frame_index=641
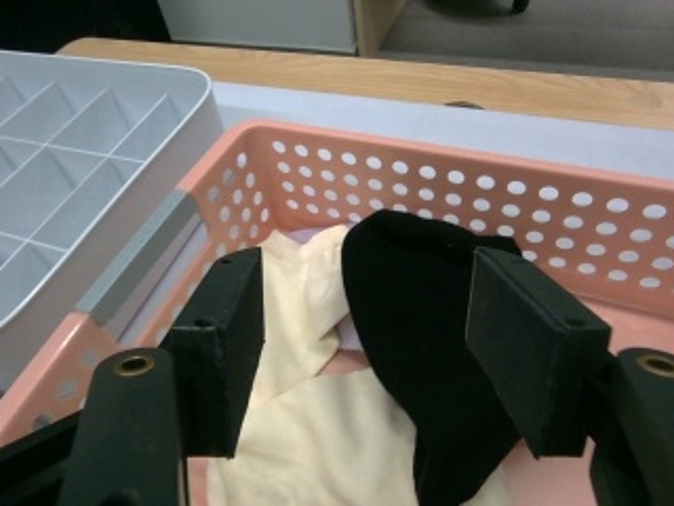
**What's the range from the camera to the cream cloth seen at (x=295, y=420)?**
~22.1 centimetres

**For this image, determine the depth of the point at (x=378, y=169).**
~25.5 centimetres

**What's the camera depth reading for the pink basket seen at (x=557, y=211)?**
~22.9 centimetres

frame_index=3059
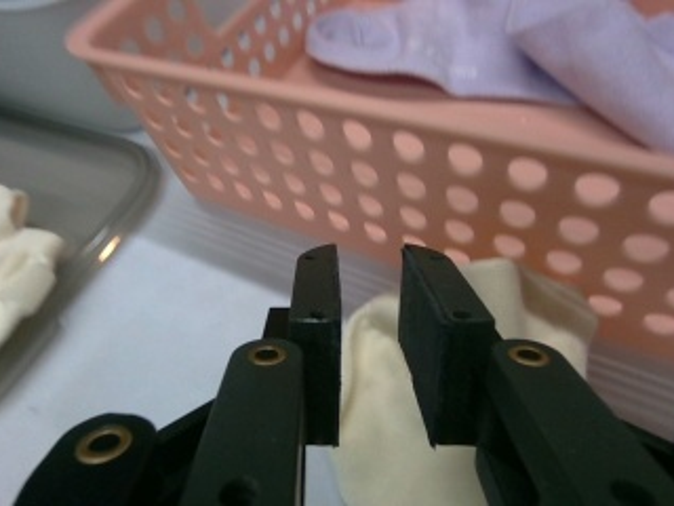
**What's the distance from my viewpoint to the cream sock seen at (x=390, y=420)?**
~13.0 centimetres

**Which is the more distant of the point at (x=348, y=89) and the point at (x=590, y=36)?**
the point at (x=348, y=89)

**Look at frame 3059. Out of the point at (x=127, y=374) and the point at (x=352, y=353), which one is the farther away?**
the point at (x=127, y=374)

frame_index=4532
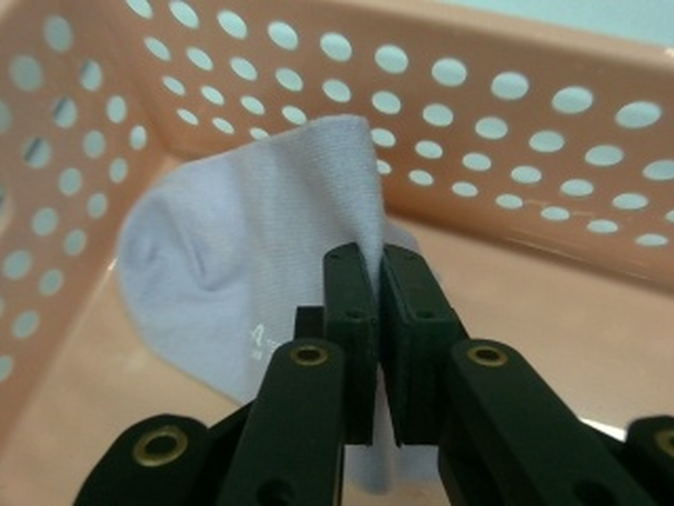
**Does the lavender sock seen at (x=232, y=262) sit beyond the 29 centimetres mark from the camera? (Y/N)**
N

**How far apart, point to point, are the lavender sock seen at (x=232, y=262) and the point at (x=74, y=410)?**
~7.3 centimetres

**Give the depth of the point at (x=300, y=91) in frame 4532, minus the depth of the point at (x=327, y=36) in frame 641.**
-135.7 centimetres

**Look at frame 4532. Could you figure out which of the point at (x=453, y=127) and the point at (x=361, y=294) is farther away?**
the point at (x=453, y=127)

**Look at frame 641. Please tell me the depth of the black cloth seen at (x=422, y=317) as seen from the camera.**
~22.0 centimetres

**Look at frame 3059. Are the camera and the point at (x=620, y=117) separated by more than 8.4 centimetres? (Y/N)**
Y

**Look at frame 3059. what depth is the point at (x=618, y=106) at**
~18.6 centimetres

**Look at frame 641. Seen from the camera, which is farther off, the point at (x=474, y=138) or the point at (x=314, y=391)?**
the point at (x=474, y=138)

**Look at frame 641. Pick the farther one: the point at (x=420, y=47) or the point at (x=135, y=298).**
the point at (x=420, y=47)

